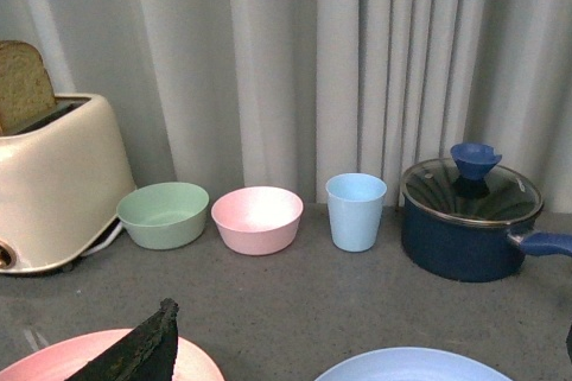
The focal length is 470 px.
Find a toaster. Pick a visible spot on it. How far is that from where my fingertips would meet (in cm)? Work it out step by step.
Where the fingertips would meet: at (367, 323), depth ≈ 10.0 cm
Toaster: at (38, 190), depth ≈ 50.3 cm
Forward = object depth - fingertip depth = 50.3 - 10.0 = 40.3 cm
Right of the fingertips ≈ -32.1 cm
Down from the fingertips ≈ -5.1 cm
Straight-line distance = sqrt(forward^2 + right^2 + down^2) = sqrt(40.3^2 + (-32.1)^2 + (-5.1)^2) = 51.8 cm
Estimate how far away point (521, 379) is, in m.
0.436
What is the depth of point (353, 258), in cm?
59.4
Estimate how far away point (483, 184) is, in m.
0.579
